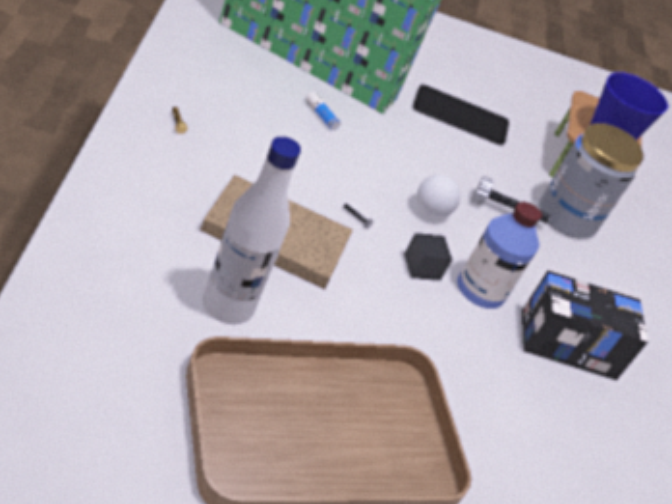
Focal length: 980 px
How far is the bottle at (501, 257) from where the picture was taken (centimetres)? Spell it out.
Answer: One hundred fifteen centimetres
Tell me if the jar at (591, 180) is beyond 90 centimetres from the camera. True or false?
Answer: True
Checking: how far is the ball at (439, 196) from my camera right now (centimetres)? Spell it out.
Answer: One hundred twenty-five centimetres
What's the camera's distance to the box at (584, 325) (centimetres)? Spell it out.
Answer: One hundred thirteen centimetres
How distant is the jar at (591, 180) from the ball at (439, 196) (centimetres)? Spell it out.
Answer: Twenty centimetres
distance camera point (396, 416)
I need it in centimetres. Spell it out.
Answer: One hundred four centimetres
